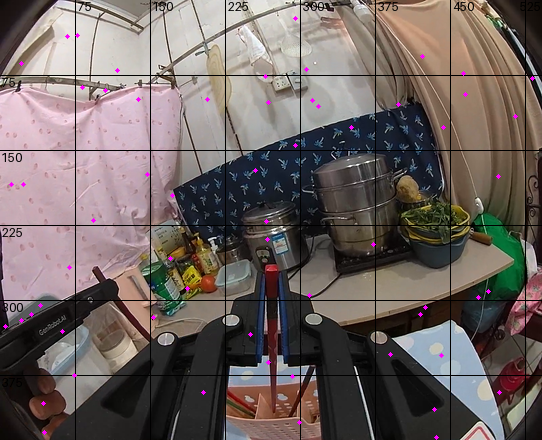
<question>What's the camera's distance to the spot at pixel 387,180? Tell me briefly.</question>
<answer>Depth: 576 millimeters.</answer>
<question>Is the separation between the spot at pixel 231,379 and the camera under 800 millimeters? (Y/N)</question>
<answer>Y</answer>
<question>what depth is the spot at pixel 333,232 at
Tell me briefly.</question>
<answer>About 706 millimeters from the camera.</answer>
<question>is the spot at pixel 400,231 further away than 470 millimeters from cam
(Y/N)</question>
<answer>Y</answer>
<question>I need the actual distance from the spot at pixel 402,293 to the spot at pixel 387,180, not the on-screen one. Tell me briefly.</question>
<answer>Best guess: 344 millimeters.</answer>
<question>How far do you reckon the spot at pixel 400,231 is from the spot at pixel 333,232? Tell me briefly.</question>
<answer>Around 277 millimeters, point to point.</answer>
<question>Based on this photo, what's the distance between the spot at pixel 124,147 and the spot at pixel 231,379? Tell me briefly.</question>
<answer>About 1088 millimeters.</answer>
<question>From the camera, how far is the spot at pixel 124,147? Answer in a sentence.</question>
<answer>Its depth is about 806 millimeters.</answer>
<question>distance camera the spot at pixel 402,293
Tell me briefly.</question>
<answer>Maybe 478 millimeters.</answer>
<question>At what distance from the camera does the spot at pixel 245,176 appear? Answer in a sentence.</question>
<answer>I'd say 1033 millimeters.</answer>
